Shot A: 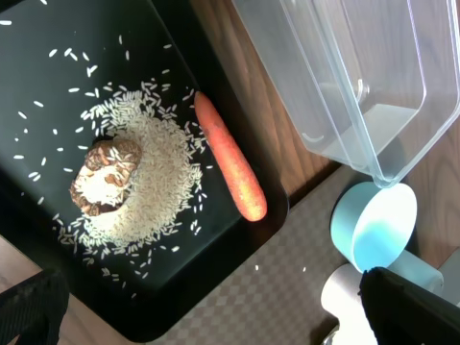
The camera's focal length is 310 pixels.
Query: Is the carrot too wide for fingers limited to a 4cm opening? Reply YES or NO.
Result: NO
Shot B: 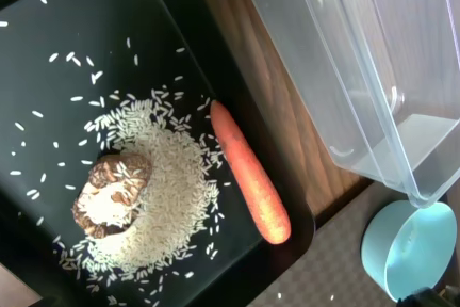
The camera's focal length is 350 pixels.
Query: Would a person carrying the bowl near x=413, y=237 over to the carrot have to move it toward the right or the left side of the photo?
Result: left
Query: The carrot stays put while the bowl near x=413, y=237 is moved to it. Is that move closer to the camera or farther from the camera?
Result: closer
